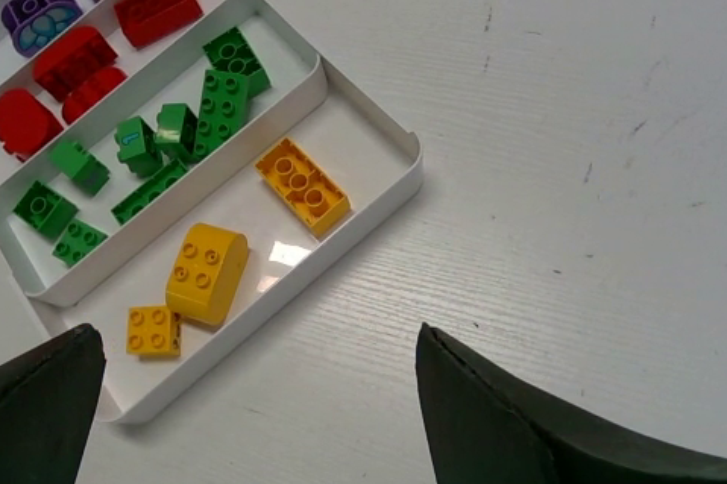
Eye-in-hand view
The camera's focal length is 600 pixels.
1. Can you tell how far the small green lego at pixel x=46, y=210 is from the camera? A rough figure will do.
Roughly 44 cm.
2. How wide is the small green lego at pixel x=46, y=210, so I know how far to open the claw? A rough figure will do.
Roughly 4 cm.
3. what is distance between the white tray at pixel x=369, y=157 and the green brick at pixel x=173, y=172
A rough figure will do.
Roughly 14 cm.
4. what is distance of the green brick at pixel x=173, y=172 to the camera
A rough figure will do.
Roughly 44 cm.
